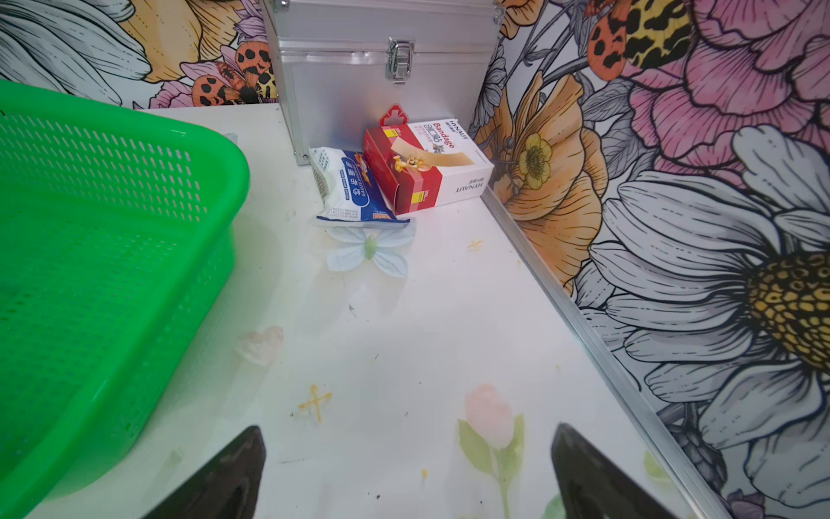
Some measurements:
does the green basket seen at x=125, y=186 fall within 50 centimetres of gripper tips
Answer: Yes.
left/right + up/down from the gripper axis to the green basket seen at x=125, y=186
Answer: Left 25.7 centimetres, then up 3.5 centimetres.
